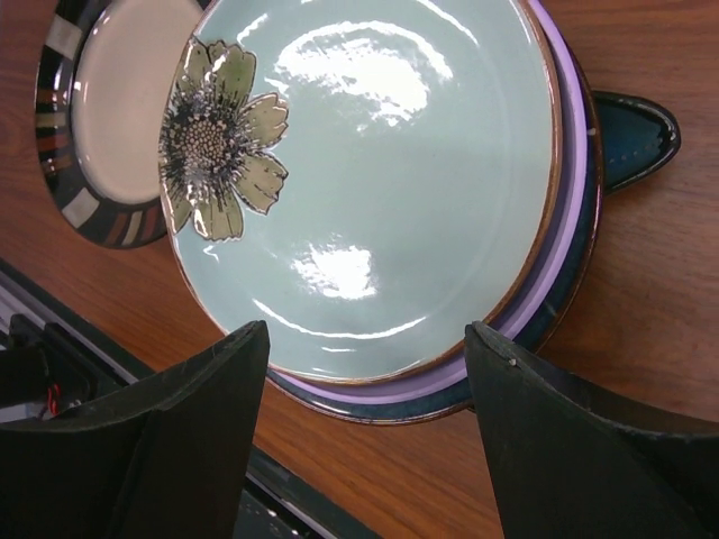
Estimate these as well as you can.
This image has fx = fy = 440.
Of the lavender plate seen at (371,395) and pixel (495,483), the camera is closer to pixel (495,483).
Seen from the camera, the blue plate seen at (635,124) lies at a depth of 6.5 inches.
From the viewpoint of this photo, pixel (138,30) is 12.6 inches away.
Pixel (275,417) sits 12.7 inches from the camera.
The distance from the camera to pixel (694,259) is 7.3 inches.
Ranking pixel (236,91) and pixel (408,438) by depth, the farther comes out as pixel (408,438).
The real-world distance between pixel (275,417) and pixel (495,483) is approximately 9.3 inches.
